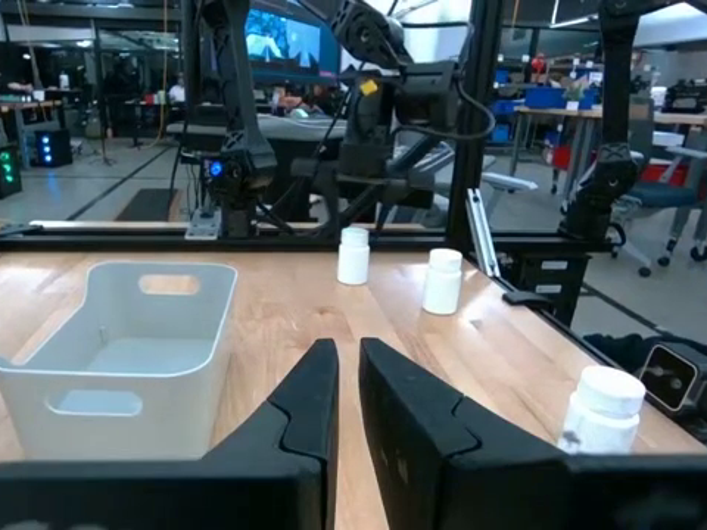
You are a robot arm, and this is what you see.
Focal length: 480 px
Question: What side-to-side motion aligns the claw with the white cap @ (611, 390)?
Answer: right: 17.7 cm

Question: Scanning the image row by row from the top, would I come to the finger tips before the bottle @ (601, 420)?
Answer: yes

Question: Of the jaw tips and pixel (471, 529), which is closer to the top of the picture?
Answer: the jaw tips

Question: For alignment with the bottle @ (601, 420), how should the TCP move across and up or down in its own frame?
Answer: right: 17.4 cm and down: 13.0 cm

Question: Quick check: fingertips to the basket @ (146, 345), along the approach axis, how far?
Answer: 32.6 cm

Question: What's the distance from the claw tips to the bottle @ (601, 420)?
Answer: 26.2 cm

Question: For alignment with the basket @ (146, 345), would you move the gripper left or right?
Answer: left

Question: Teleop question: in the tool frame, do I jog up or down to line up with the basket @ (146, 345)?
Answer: down

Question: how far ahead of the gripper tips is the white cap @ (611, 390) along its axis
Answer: 14.7 cm

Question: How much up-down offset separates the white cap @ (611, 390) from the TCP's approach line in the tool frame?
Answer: down: 11.0 cm

